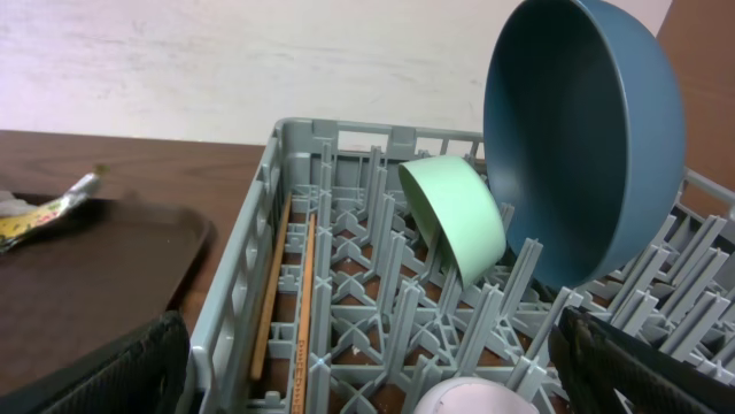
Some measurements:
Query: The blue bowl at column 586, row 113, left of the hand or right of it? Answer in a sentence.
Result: From the hand's current position, the blue bowl at column 586, row 113 is to the right.
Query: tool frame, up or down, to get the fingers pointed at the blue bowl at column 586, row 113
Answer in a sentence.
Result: For pointing at the blue bowl at column 586, row 113, the required vertical shift in the tool frame is up.
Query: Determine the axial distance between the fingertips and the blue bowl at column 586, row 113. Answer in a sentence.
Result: Only counting the approach direction, the blue bowl at column 586, row 113 is forward of the fingertip plane by 20.0 centimeters.
